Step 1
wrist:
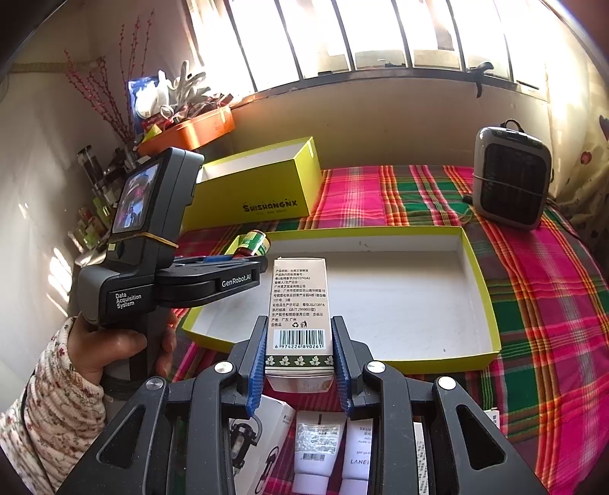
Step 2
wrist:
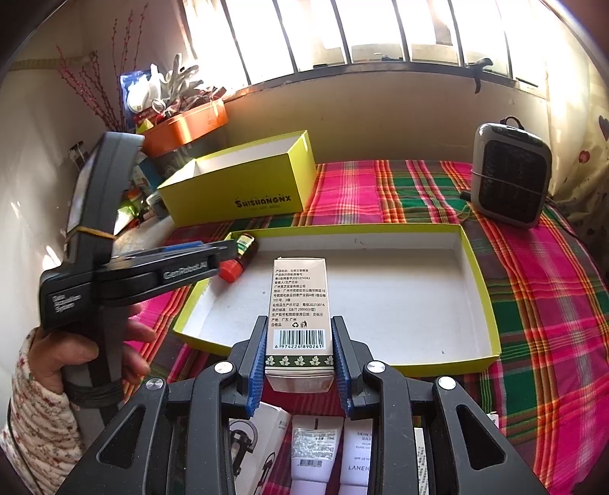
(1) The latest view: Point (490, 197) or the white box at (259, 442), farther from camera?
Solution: point (490, 197)
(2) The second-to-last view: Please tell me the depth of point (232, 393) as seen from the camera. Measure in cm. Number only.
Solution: 6.9
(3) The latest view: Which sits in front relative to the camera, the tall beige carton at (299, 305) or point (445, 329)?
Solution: tall beige carton at (299, 305)
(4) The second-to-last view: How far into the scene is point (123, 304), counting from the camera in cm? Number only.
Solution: 9.5
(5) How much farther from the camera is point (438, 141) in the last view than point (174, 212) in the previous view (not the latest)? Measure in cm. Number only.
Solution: 32.0
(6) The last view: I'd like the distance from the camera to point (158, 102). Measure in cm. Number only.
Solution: 38.5
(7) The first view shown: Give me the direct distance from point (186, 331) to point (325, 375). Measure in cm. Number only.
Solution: 16.8
